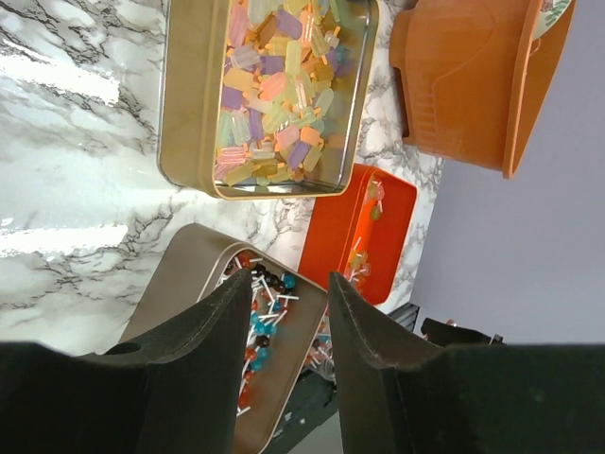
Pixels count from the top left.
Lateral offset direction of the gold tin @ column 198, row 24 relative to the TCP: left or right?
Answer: left
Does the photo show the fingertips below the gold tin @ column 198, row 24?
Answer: yes
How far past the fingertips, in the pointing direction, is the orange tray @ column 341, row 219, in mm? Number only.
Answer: 198
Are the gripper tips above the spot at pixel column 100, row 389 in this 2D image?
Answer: yes
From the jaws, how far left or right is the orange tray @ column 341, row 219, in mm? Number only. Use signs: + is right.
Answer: 48
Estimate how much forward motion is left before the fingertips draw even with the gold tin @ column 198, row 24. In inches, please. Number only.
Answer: 6.2
